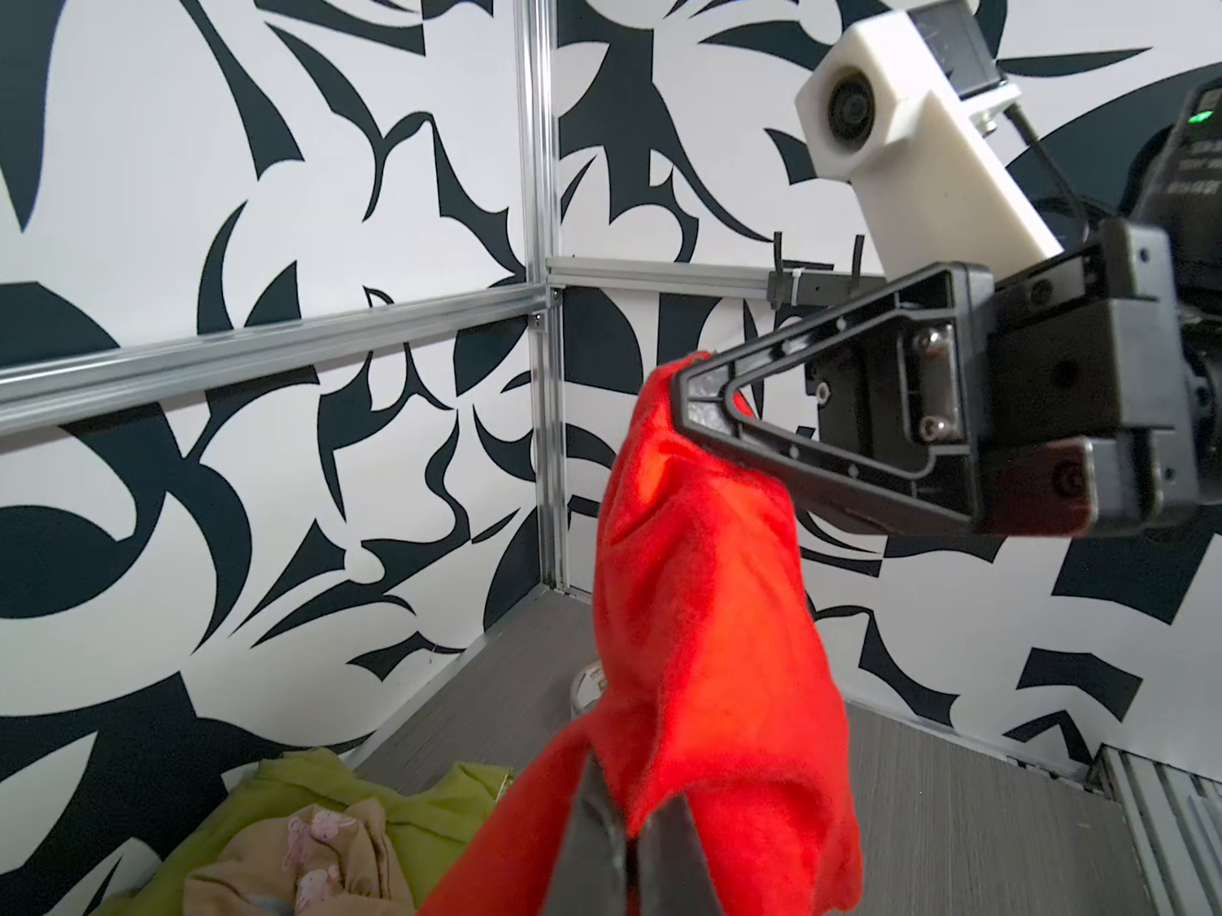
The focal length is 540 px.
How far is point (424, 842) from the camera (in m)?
0.451
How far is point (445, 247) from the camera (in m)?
0.608
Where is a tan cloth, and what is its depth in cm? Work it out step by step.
Pixel: (298, 906)
Edges: (185, 887), (408, 887)
Size in pixels = 408 − 185 = 223 px
Actual size ≈ 16.4 cm
Distance from the camera = focal length × actual size ÷ size in pixels = 540 × 16.4 ÷ 223 = 39.7 cm
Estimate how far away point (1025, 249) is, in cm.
14.0
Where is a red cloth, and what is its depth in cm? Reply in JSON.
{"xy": [678, 743], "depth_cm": 8.5}
